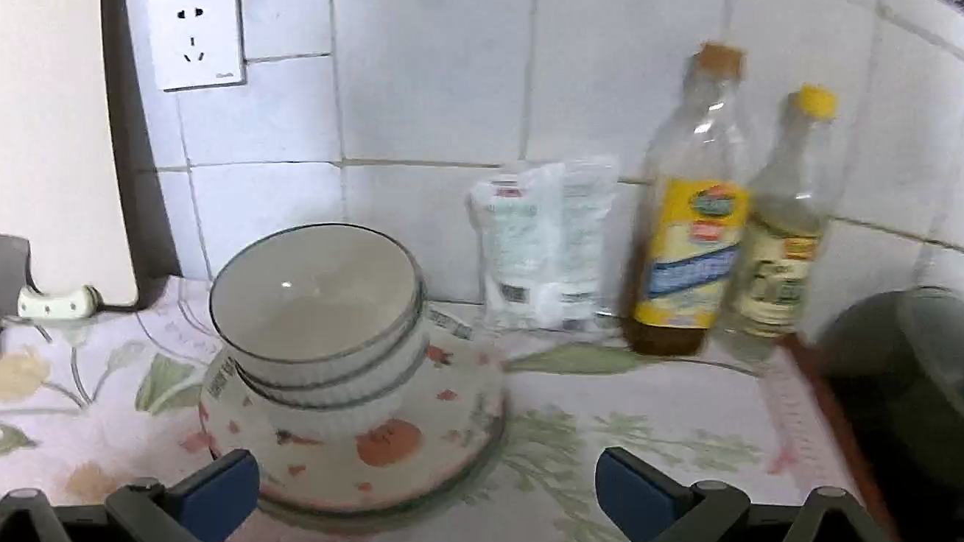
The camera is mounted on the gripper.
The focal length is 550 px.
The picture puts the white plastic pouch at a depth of 0.411 m.
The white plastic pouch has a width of 0.098 m.
